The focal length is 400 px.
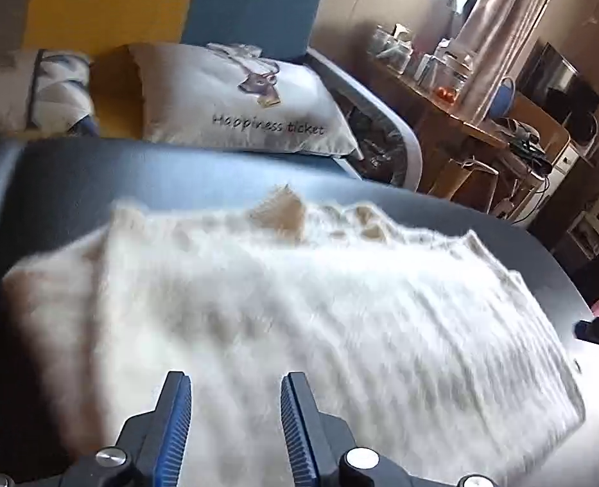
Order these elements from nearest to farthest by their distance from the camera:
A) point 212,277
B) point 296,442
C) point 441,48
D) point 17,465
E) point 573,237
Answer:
point 296,442
point 17,465
point 212,277
point 441,48
point 573,237

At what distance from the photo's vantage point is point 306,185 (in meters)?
0.41

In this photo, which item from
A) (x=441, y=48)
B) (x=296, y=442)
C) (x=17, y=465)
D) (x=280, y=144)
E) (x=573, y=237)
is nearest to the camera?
(x=296, y=442)

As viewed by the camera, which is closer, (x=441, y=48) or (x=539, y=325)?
(x=539, y=325)

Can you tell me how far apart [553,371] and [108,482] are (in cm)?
40.6

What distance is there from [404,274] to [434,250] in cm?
10.6

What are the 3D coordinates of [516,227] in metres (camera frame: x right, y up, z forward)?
(0.428, 0.038, 0.692)

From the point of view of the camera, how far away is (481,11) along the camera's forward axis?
53.92 inches

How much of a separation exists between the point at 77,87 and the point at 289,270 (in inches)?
23.80

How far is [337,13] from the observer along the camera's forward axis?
1.28 meters

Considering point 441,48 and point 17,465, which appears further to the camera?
point 441,48

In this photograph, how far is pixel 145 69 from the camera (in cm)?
74.2

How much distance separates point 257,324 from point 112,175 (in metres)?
0.19

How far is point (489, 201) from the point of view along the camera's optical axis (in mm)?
1776

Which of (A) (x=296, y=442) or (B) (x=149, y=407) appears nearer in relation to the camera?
(A) (x=296, y=442)

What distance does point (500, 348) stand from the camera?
0.961 feet

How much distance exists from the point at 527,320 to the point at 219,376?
34.1cm

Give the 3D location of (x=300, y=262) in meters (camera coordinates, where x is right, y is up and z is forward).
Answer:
(0.001, -0.012, 0.258)

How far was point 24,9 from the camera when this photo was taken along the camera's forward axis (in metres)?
0.59

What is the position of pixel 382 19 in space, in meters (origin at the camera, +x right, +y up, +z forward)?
(0.361, 0.886, 1.370)

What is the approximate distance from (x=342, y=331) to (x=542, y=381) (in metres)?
0.24

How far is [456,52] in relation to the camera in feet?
4.51

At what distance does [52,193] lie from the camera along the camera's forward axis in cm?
25.8
